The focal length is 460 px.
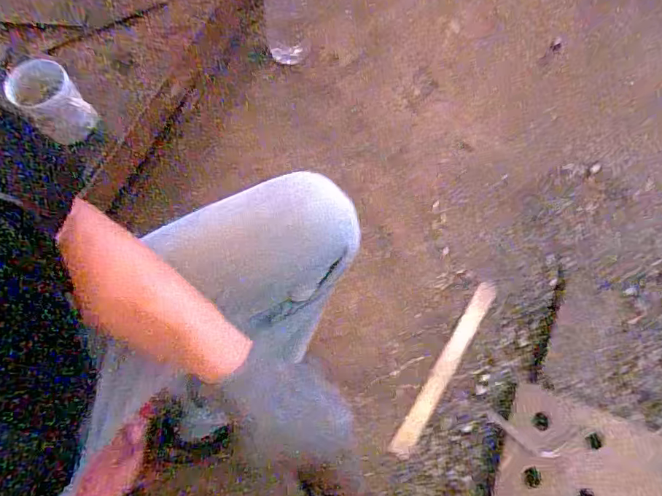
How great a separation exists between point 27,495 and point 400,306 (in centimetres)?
55.8

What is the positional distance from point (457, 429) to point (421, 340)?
146 millimetres

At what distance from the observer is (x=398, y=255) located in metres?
0.824

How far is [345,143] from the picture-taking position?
0.920 m

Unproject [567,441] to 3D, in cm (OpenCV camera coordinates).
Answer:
(32.5, 26.6, 63.5)

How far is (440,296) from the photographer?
799 millimetres

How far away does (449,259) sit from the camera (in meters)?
0.823

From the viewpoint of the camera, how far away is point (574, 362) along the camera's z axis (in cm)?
73.5

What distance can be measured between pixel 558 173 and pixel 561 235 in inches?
4.98

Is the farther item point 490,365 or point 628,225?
point 628,225

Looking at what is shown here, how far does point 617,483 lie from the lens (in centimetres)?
63.2

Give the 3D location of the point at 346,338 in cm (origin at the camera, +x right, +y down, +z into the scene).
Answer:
(2.6, 15.1, 77.2)

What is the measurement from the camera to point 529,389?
2.273 feet

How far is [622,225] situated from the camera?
2.841 feet

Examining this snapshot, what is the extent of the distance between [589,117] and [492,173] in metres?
0.254

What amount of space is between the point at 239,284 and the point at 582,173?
751 mm

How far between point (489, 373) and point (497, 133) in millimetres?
469

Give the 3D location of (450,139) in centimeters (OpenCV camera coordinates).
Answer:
(23.6, -21.5, 91.5)

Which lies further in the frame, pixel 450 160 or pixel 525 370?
pixel 450 160

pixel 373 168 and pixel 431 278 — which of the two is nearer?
pixel 431 278

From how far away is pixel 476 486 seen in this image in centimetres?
66.4
